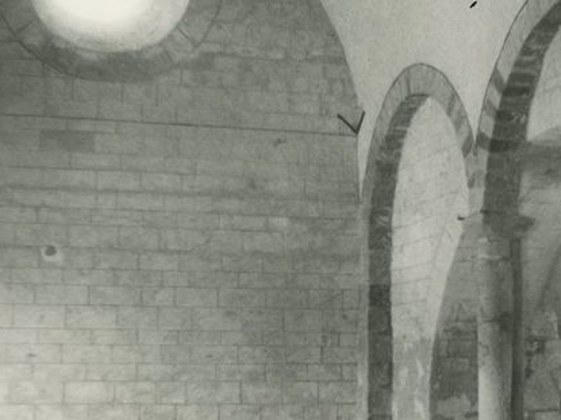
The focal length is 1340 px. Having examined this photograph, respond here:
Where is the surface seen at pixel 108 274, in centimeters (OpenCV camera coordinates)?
(-152, 58, 1213)

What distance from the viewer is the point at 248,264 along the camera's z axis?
12513 millimetres

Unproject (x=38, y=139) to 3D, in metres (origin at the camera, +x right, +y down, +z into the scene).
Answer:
(-2.13, -0.62, 12.16)

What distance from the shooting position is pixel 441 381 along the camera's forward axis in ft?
36.9

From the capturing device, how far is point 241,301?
12429mm

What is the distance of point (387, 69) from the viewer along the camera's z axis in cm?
1199

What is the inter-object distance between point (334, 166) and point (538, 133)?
319cm

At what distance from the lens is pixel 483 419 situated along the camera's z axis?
9797 mm

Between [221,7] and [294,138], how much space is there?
4.58 ft

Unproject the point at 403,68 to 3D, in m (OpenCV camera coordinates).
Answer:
(1.07, -1.23, 11.59)

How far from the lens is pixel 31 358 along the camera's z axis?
11839 mm

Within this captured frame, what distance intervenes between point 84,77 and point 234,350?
9.23 feet

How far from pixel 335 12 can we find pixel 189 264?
2.73 meters

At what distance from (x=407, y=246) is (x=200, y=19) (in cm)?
287

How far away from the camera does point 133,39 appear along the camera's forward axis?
41.2ft

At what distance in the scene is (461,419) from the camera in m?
11.3

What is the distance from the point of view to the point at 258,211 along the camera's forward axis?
41.3ft

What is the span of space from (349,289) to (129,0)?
3387 millimetres
